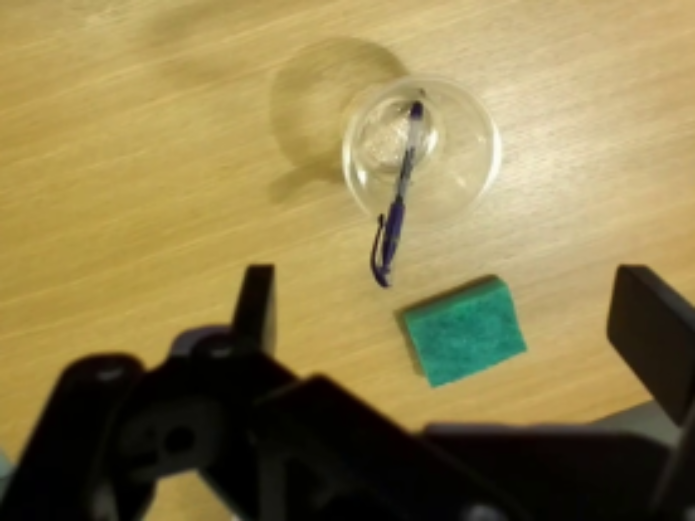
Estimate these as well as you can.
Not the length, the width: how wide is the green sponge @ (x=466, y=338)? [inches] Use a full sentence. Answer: To grasp the green sponge @ (x=466, y=338), the gripper must open about 3.3 inches.
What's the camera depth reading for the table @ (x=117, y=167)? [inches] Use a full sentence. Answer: The distance from the camera to the table @ (x=117, y=167) comes out to 16.5 inches.
